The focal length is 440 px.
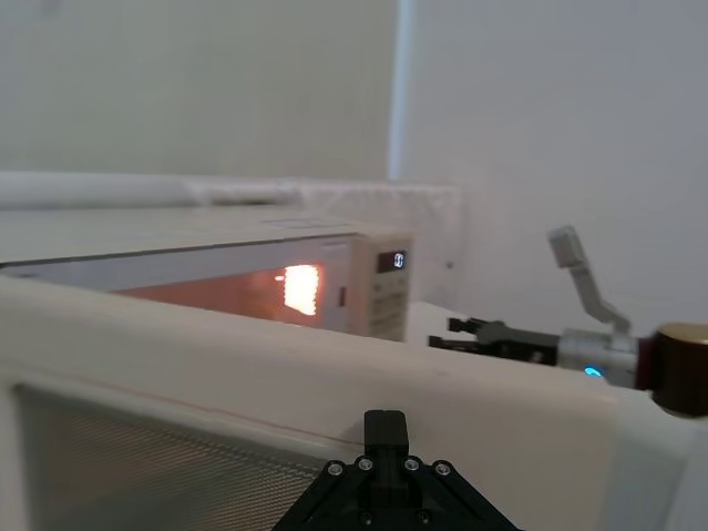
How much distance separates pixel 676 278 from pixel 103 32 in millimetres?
1091

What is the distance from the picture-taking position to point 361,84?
1050mm

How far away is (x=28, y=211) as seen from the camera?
49.1 centimetres

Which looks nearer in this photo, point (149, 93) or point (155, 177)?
point (155, 177)

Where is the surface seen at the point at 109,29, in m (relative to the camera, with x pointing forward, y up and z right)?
(0.632, 0.341, -0.353)

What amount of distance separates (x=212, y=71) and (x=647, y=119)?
2.730ft

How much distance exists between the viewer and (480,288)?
113.8 cm

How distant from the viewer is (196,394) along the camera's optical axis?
7.62 inches

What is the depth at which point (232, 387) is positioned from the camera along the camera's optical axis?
189mm

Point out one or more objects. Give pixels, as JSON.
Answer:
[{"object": "door", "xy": [222, 376]}]

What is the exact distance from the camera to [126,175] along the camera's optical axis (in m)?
0.578

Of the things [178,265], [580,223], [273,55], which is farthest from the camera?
[580,223]

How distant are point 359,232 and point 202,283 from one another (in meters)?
0.196

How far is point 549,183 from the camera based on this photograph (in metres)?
0.990

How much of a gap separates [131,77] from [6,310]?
571 millimetres

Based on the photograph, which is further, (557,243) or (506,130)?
(506,130)

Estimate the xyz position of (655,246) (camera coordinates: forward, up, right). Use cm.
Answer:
(87.8, 3.8, 61.2)

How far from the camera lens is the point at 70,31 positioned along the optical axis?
0.598 m
